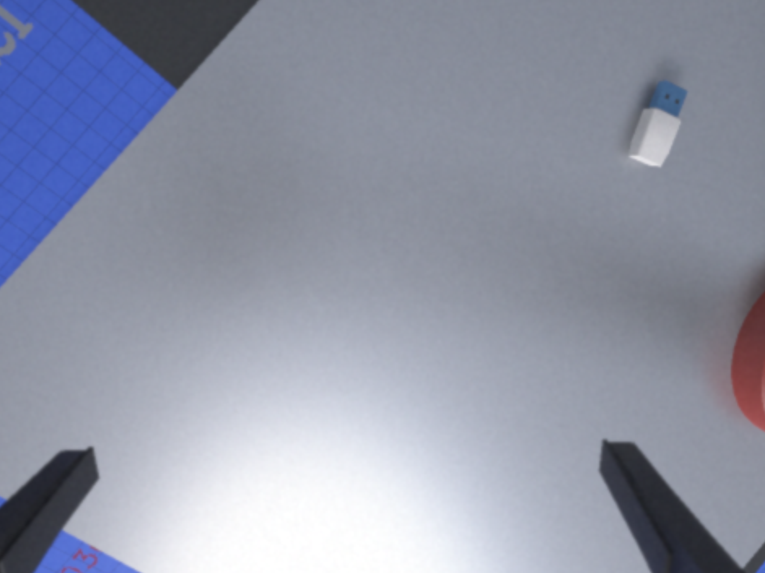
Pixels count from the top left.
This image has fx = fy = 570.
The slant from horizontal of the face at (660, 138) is 0 degrees.
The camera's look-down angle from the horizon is 71 degrees.
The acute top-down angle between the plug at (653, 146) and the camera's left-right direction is 70 degrees.
